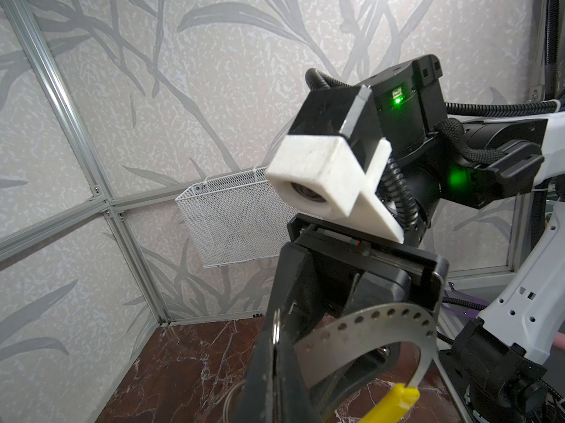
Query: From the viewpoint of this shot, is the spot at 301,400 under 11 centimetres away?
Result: Yes
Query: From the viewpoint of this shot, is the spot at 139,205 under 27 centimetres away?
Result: No
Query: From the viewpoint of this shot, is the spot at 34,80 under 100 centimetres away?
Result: Yes
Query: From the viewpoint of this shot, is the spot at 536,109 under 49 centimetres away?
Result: Yes
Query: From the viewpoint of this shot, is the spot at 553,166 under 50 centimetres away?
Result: Yes
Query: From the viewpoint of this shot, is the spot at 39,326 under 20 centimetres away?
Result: No
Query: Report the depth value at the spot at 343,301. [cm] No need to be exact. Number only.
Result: 16
